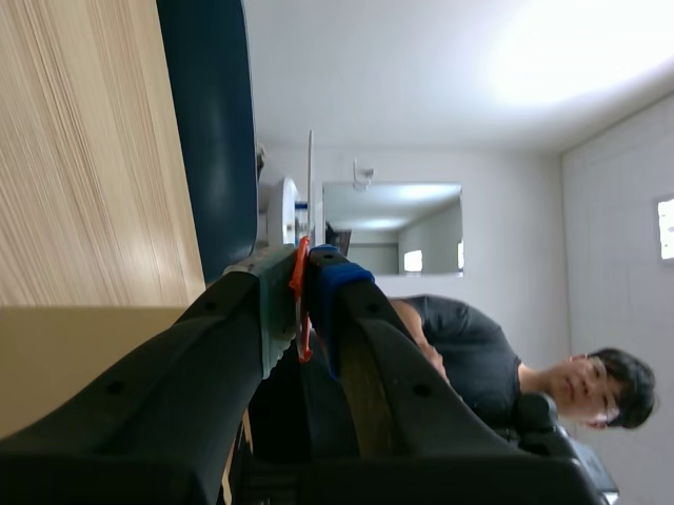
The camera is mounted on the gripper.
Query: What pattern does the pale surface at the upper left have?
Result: Wood grain streaks
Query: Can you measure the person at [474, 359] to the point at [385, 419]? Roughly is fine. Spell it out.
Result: One thousand eighty-nine millimetres.
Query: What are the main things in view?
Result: Gripper, person, wood-look surface, dark blue object, walls, wall opening or mirror
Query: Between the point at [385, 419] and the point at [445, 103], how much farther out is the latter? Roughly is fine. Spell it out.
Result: Two thousand eighty-six millimetres.
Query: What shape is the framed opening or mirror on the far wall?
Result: It is a rectangle.
